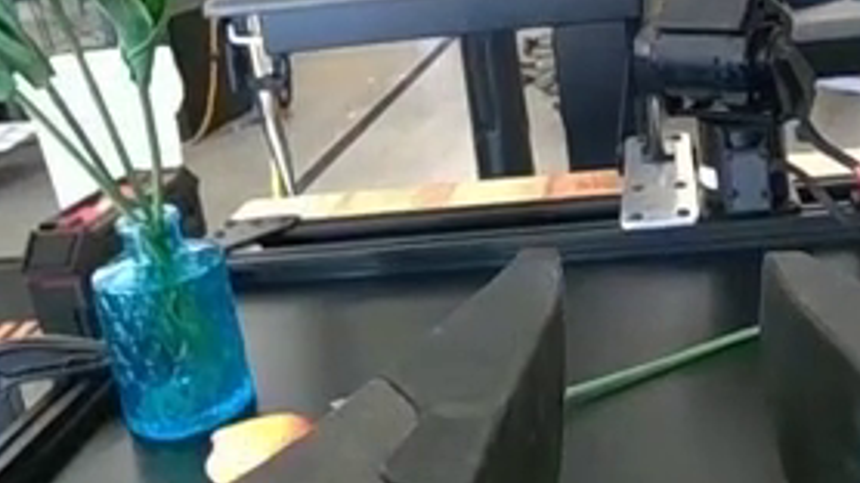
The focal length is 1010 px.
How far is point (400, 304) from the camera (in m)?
0.607
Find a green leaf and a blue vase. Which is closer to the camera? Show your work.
Green leaf: pixel (137, 47), depth ~ 40.9 cm
Blue vase: pixel (165, 295), depth ~ 46.7 cm
Compare the depths: 40.9 < 46.7
Closer: green leaf
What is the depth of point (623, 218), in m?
0.651
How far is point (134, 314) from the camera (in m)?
0.467
